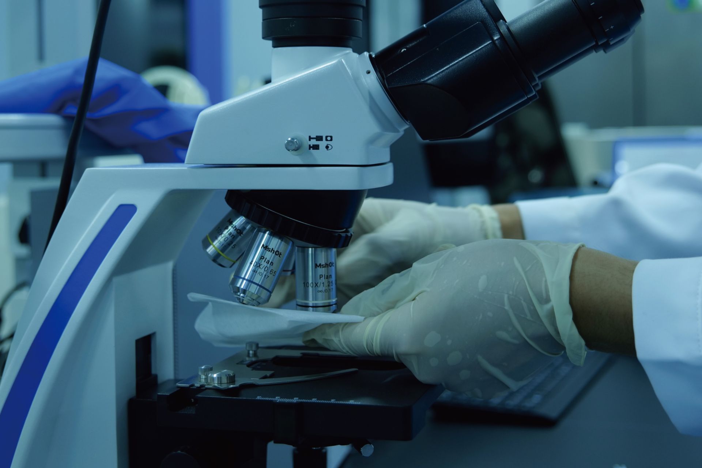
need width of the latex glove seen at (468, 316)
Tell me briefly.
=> Roughly 8.7 cm.
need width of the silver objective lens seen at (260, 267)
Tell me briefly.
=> Roughly 2.4 cm.
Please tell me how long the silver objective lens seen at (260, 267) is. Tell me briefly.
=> 4.4 cm end to end.
